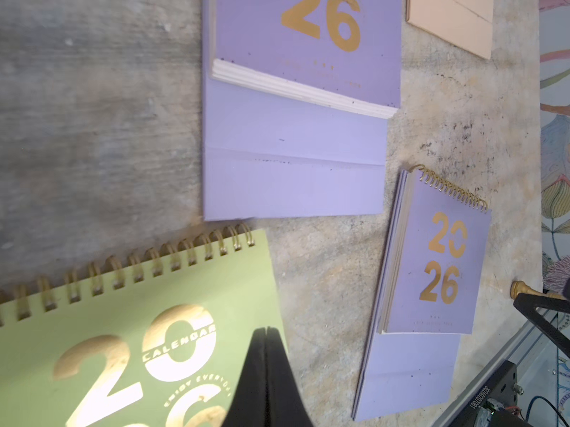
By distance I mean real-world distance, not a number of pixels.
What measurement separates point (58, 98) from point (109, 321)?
0.322ft

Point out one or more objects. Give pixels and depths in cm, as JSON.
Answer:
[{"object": "yellow-green calendar", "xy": [77, 333], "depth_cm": 9.8}]

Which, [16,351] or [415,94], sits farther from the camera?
[415,94]

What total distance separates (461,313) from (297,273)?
0.21 meters

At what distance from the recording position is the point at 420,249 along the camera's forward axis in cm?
22.6

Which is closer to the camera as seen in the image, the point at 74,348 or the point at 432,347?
the point at 74,348

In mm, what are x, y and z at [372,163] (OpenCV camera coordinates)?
(71, -39, 203)

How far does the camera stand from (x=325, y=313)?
19.3 cm

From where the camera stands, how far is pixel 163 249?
0.12 m

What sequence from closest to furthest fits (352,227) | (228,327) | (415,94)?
1. (228,327)
2. (352,227)
3. (415,94)

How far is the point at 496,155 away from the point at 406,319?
25.1 centimetres

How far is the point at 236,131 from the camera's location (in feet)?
0.46

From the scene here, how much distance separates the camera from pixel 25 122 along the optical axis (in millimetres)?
95

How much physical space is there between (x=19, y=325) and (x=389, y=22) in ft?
0.91

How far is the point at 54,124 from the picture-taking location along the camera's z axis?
0.328 feet

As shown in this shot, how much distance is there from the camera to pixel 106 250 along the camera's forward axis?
4.46 inches

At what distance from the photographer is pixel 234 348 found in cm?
13.5

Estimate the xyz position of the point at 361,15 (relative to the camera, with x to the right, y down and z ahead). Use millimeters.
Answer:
(54, -132, 172)
